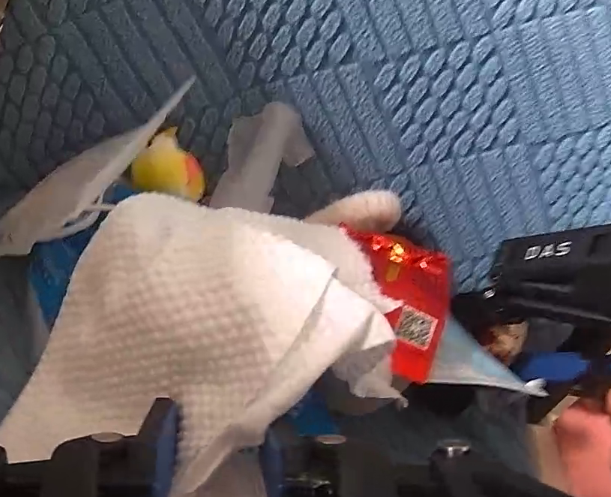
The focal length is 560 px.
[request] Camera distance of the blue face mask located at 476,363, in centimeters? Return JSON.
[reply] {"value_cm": 22.5}
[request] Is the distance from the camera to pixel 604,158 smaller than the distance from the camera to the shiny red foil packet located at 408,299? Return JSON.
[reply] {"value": false}
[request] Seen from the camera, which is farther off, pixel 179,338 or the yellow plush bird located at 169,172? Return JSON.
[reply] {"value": "yellow plush bird located at 169,172"}
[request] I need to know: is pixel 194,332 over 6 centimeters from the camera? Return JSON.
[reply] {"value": true}
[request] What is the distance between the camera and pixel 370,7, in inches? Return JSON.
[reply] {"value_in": 8.9}
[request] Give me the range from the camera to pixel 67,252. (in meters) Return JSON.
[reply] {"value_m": 0.213}
